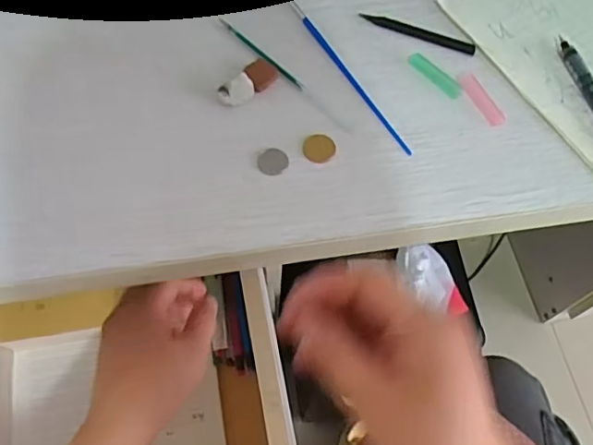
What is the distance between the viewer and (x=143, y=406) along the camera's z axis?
1.075ft

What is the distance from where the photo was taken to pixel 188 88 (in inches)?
13.95

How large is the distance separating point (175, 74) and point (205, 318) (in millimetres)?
166

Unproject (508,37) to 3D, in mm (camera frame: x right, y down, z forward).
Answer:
(149, -131, 390)

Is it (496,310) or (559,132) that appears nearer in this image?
(559,132)

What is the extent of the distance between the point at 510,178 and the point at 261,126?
0.156 m

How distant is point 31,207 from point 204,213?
0.315 ft

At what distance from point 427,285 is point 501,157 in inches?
9.76

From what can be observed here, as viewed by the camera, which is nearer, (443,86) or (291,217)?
(291,217)

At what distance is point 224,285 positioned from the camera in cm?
52.9

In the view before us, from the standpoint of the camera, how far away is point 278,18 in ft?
1.257

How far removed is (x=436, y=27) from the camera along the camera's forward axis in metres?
0.391

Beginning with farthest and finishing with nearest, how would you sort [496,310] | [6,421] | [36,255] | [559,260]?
1. [496,310]
2. [559,260]
3. [6,421]
4. [36,255]

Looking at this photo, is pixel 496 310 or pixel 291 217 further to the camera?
pixel 496 310

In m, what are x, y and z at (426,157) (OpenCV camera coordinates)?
(0.080, -0.040, 0.342)

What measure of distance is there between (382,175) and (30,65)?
23.6cm

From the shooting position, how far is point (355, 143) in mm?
342

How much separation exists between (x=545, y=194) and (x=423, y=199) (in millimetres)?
76

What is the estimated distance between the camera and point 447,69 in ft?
1.218

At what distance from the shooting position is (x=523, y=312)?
113.7 centimetres

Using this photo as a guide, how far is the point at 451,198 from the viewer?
33.1cm

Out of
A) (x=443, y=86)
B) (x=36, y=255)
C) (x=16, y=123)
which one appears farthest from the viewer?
(x=443, y=86)

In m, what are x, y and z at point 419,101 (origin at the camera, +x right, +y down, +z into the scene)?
(0.080, -0.079, 0.359)
